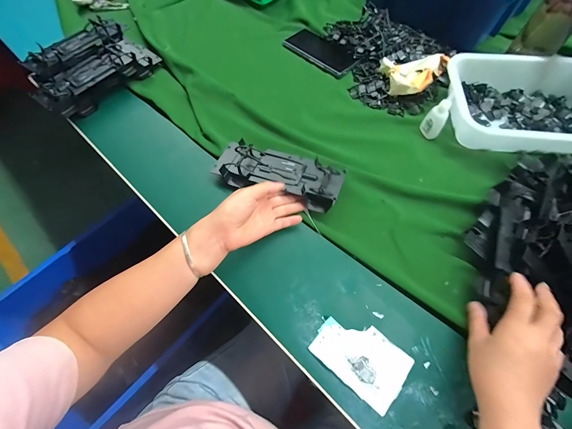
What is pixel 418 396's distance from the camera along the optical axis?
289 mm

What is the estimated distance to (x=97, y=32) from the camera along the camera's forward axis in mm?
522

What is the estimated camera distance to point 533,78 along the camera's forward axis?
466mm

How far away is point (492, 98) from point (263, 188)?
1.491ft

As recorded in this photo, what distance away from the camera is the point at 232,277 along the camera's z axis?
34.7cm

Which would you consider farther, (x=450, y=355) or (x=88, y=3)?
(x=88, y=3)

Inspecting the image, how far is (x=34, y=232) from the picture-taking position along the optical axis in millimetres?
1149

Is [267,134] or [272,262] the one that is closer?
[272,262]

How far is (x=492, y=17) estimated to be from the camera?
0.491 meters

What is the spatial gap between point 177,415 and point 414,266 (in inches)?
14.05

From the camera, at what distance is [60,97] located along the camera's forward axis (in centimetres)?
44.7

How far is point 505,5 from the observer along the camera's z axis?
0.471 metres

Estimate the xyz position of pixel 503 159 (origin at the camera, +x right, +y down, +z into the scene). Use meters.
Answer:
(0.348, -0.088, 0.429)

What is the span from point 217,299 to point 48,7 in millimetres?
1093

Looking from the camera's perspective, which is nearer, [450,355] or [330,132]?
[450,355]

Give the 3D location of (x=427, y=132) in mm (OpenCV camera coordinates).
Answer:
(235, -136, 446)

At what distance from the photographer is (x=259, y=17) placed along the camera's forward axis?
0.601m

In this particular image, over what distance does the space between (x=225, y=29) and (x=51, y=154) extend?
132.3 centimetres

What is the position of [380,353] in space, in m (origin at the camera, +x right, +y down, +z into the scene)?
(0.109, 0.160, 0.309)

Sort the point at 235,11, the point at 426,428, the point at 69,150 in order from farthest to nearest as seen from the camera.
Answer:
the point at 69,150, the point at 235,11, the point at 426,428

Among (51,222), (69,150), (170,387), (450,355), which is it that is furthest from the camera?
(69,150)

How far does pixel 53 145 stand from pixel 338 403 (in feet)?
5.583

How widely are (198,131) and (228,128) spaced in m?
0.058
